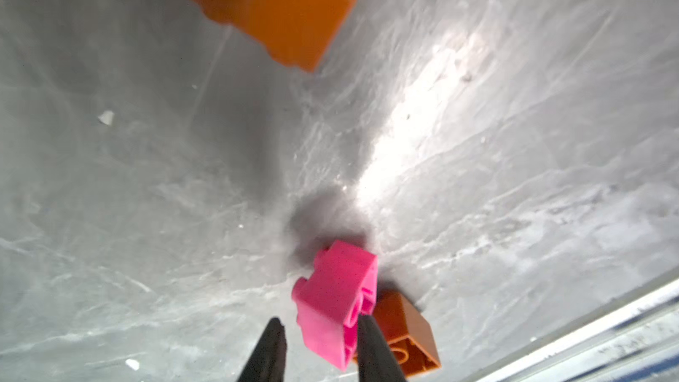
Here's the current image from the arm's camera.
How far is the brown-orange lego near 405,328 from my fingertips? 4.3 cm
